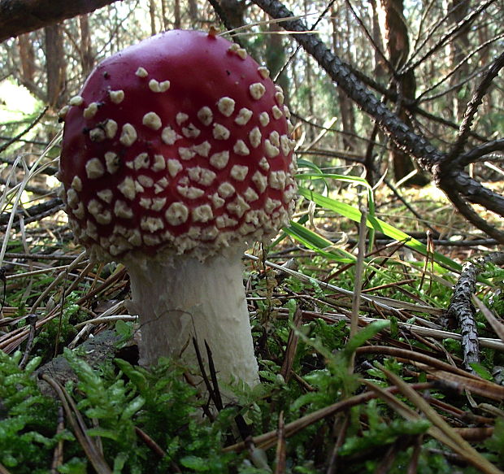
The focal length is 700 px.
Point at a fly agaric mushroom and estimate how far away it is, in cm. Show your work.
Location: (181, 186)
Edges: (167, 32), (223, 379)
Span in the image = √((223 − 167)² + (379 − 32)²) = 351 px
True span ≈ 10.6 cm
Distance = focal length × true span ÷ span in the image = 700 × 10.6 ÷ 351 = 21.1 cm
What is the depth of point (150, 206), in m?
0.203
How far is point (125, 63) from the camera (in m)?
0.208
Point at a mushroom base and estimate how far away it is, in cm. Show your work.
Location: (193, 312)
Edges: (128, 258), (257, 369)
Span in the image = √((257 − 128)² + (369 − 258)²) = 170 px
True span ≈ 5.5 cm
Distance = focal length × true span ÷ span in the image = 700 × 5.5 ÷ 170 = 22.6 cm
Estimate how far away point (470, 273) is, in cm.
27.8
